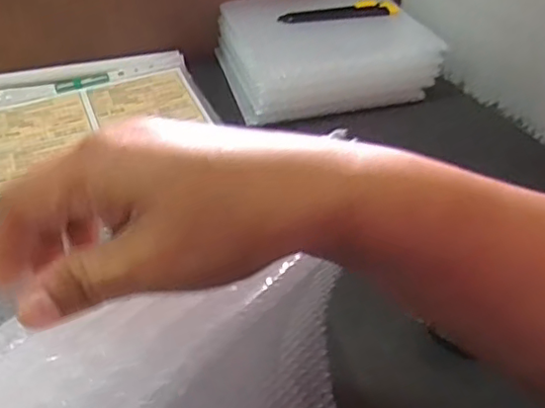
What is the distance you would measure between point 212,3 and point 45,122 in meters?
0.315

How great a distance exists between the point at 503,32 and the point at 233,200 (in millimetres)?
685

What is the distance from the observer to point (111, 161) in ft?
0.599

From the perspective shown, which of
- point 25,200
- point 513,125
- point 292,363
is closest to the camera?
point 25,200

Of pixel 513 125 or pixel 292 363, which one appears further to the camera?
pixel 513 125

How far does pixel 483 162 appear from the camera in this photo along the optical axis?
83.3 centimetres

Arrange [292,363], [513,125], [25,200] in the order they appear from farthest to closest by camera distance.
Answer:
[513,125] > [292,363] > [25,200]

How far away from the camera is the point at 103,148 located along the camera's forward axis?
0.184 meters

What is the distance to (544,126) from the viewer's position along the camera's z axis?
2.517ft

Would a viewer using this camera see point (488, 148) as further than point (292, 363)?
Yes

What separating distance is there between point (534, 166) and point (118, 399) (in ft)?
2.369

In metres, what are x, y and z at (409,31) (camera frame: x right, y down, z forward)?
(0.186, -0.237, 0.856)

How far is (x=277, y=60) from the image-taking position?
79.4cm

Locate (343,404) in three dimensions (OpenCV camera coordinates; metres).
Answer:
(0.055, 0.162, 0.464)

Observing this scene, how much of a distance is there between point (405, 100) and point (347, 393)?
0.497 m

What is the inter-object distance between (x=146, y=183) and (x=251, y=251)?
0.040 meters

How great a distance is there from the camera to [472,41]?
0.821 m

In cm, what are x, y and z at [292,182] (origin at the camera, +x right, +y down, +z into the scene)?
(0.5, -0.6, 18.6)

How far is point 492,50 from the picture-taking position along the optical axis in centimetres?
79.6

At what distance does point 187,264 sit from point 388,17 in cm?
77.2

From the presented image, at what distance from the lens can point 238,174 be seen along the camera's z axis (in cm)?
18.4

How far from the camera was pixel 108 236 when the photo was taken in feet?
0.633
